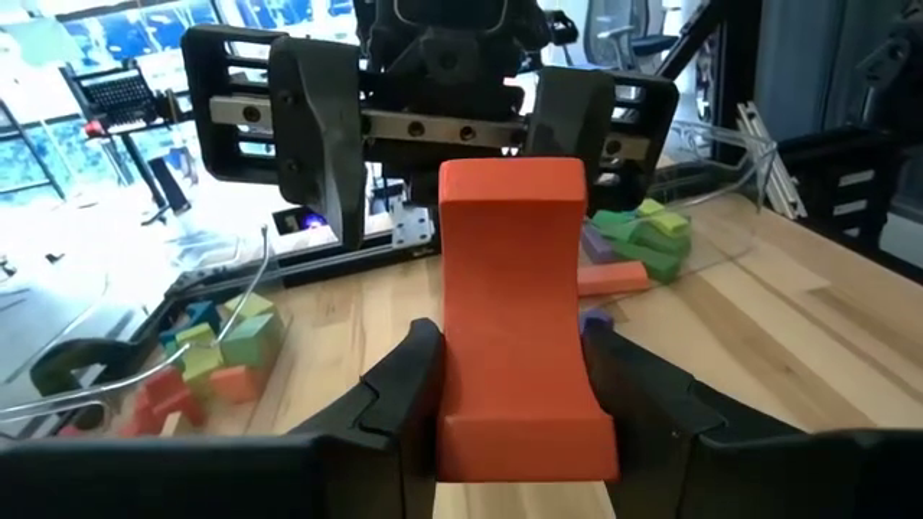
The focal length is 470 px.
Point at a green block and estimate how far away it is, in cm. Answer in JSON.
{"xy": [661, 264], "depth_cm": 45.3}
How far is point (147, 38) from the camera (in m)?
3.27
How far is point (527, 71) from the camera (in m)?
0.19
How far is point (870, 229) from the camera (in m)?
0.65
